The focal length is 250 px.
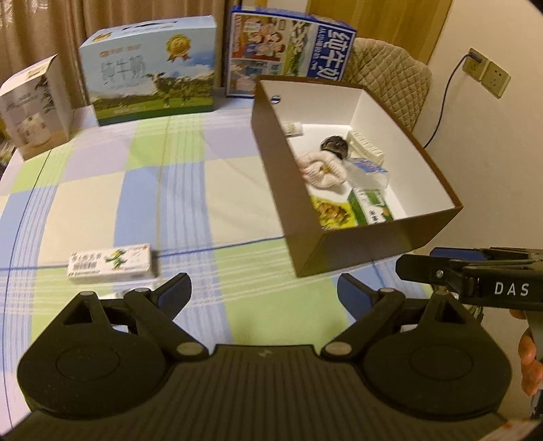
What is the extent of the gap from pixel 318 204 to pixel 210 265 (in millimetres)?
187

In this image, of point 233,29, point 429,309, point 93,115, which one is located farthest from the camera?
point 93,115

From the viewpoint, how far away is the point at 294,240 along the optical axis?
1.049 ft

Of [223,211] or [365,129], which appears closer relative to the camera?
[223,211]

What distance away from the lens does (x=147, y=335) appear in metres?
0.067

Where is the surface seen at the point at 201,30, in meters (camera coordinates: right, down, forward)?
(-0.117, -0.341, 0.363)

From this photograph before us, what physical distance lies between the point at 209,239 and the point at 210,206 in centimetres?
5.7

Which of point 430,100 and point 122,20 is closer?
point 122,20

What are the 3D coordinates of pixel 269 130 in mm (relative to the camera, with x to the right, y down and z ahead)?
(7, -130, 373)

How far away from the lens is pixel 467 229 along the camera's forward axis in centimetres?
65.1

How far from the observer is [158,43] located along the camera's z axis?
0.359 m

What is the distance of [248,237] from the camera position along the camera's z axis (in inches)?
14.00

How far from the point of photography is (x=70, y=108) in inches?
17.16

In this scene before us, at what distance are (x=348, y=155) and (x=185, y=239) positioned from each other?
1.151 ft

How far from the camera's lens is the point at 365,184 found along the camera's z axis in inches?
15.43

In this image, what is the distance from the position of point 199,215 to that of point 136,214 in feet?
0.328

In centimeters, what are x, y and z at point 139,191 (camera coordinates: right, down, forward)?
(-20.3, -3.9, 37.5)

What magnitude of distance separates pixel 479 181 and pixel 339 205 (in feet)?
1.937

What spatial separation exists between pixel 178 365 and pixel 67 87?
0.704 m

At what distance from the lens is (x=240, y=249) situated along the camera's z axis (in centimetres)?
34.3

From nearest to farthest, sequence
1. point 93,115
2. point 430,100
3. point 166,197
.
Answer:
point 166,197, point 93,115, point 430,100

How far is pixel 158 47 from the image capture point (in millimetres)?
364
